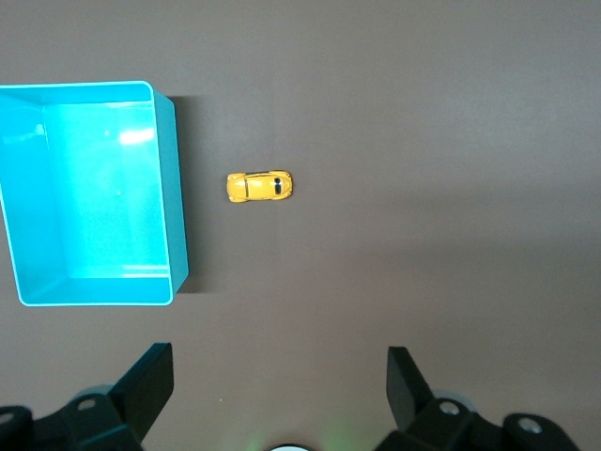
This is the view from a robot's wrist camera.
Your fingertips get to the yellow beetle car if you move the hand 39 mm left, 95 mm up and 420 mm forward.
